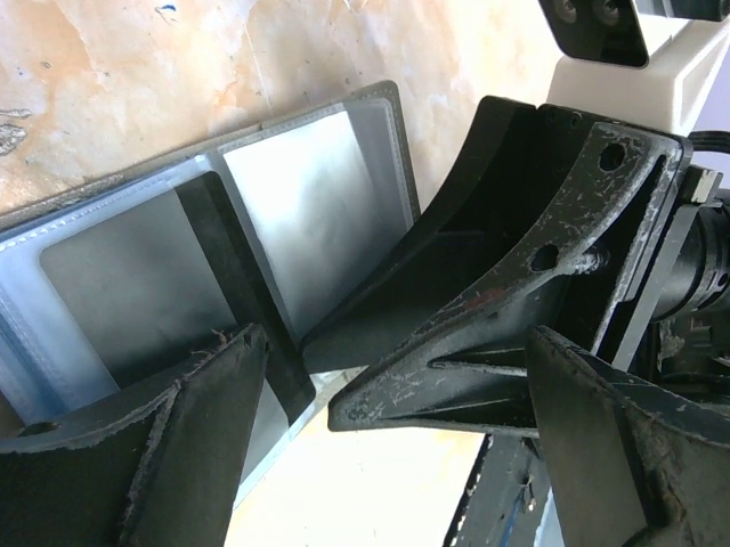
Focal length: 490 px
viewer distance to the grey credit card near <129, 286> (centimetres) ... 13
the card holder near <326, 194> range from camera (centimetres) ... 18
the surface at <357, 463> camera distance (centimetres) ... 21
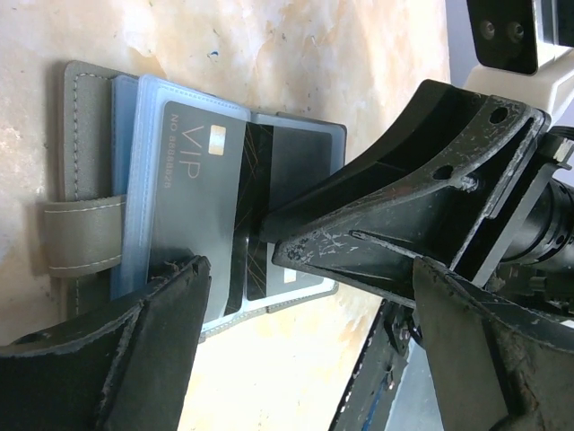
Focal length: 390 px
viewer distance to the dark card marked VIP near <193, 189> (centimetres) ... 14
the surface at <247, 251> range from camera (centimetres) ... 18
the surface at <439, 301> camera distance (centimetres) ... 11
